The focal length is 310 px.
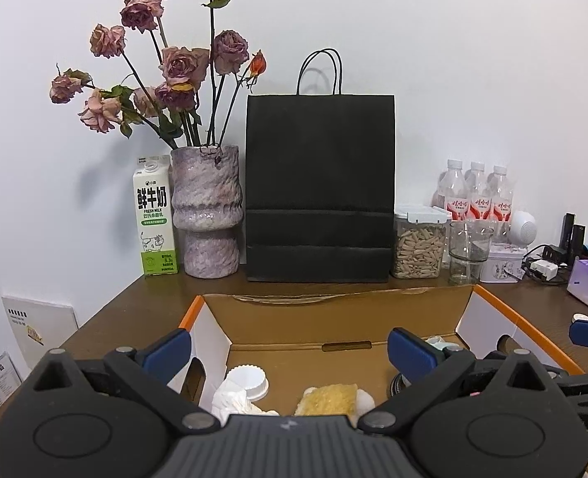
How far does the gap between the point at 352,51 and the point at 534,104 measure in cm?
48.6

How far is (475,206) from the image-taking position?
580 mm

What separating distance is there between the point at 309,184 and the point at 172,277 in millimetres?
324

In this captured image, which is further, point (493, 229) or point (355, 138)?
point (493, 229)

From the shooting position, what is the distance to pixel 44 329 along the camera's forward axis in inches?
30.49

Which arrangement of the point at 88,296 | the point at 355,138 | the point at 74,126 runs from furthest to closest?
the point at 88,296 > the point at 74,126 > the point at 355,138

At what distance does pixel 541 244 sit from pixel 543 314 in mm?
374

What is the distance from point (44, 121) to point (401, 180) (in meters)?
0.96

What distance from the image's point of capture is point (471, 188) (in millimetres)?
591

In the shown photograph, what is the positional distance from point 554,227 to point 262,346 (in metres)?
0.82

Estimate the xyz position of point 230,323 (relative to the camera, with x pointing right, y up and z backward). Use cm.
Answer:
(-7.2, -9.6, -34.0)

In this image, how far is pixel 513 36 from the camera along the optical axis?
0.51 meters

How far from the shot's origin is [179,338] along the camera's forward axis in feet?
0.41

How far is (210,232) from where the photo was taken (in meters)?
0.55

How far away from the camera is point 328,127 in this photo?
50.4cm

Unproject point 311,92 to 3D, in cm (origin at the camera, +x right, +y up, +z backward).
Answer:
(3.6, 30.4, -59.2)

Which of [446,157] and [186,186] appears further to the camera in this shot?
[446,157]

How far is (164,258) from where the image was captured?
0.59 metres

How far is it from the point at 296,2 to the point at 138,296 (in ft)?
2.24

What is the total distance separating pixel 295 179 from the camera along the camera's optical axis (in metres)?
0.53

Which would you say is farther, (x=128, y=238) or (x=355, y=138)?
(x=128, y=238)

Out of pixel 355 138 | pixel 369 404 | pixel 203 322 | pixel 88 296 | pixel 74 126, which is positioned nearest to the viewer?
pixel 369 404

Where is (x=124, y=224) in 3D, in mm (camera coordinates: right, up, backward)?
(-414, 39, -680)
